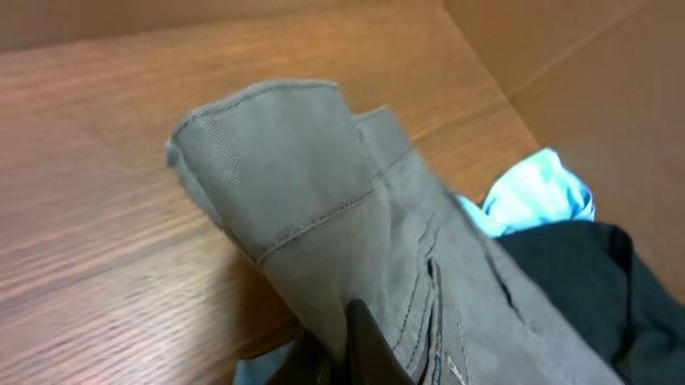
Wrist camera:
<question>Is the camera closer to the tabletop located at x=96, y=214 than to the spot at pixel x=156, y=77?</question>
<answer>Yes</answer>
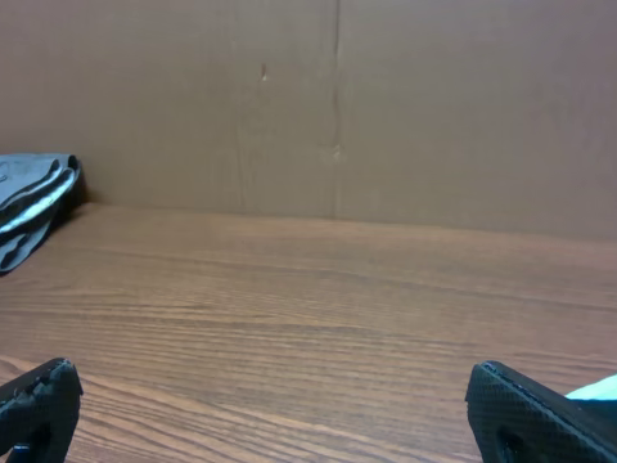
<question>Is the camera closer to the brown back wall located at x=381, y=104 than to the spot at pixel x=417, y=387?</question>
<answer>No</answer>
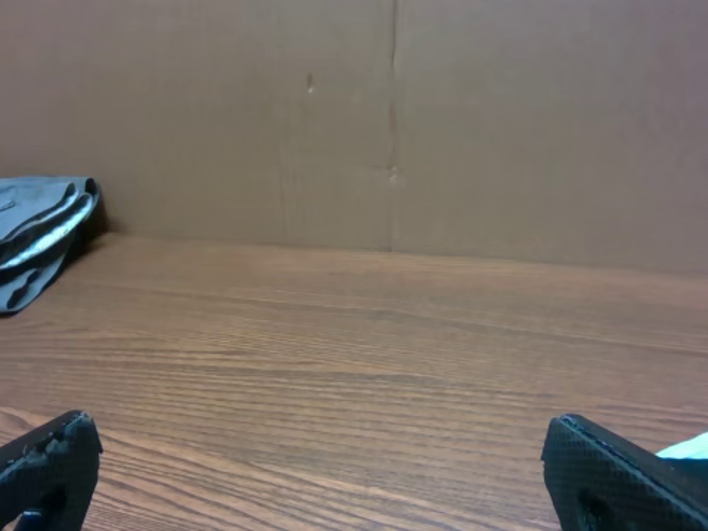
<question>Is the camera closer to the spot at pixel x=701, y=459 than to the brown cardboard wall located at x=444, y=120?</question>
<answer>Yes</answer>
